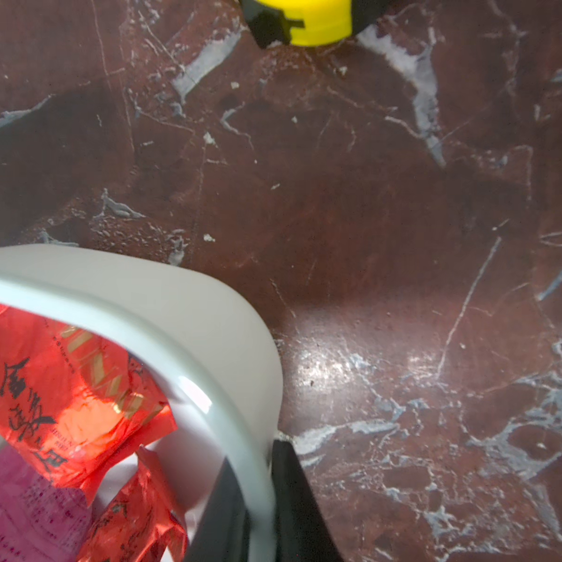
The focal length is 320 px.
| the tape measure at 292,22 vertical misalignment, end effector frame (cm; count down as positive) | -11.0 |
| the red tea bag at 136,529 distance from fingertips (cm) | 8.9 |
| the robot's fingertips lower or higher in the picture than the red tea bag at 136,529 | higher |
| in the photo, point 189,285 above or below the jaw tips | above |
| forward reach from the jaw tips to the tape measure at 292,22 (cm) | 6.0 |
